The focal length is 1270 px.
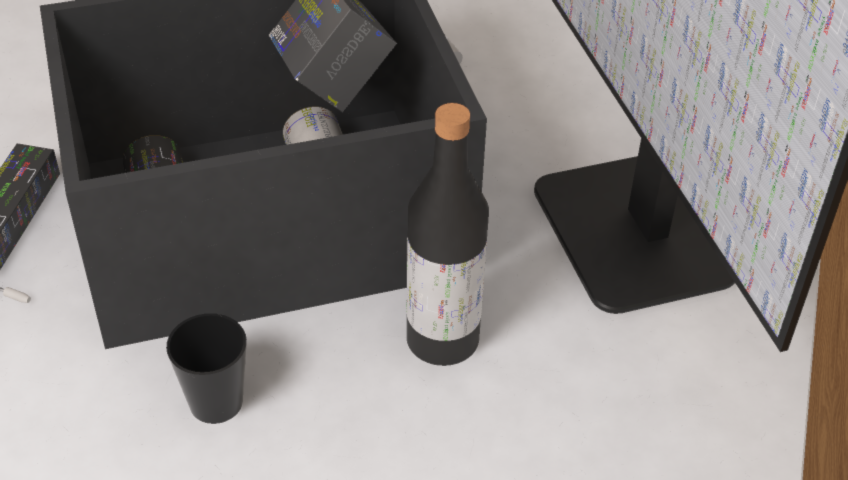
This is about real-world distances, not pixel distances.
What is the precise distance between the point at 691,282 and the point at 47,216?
0.721m

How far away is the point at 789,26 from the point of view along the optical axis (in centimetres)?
101.2

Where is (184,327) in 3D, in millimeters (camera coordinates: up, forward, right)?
(-83, 1207, -228)

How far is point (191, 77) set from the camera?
144.4 centimetres

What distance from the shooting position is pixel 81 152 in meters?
1.336

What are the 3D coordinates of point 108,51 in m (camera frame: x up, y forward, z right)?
(0.207, 1.388, -0.346)

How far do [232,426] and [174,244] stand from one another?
0.186 meters

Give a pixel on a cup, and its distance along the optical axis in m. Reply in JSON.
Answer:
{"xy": [209, 353], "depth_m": 1.241}

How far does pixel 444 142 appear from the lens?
1.108m

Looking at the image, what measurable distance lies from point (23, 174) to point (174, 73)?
0.666ft

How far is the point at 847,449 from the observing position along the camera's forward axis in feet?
6.710

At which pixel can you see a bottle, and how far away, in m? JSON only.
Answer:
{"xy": [446, 249], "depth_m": 1.168}

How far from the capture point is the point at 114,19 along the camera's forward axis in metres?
1.362

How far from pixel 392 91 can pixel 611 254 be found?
1.147 feet

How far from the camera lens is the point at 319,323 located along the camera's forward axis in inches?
52.22

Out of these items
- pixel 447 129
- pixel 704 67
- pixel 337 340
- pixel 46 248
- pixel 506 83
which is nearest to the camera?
pixel 447 129

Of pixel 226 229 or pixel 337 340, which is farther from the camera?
pixel 337 340

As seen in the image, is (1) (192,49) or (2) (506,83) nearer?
(1) (192,49)

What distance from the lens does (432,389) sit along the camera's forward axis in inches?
49.93
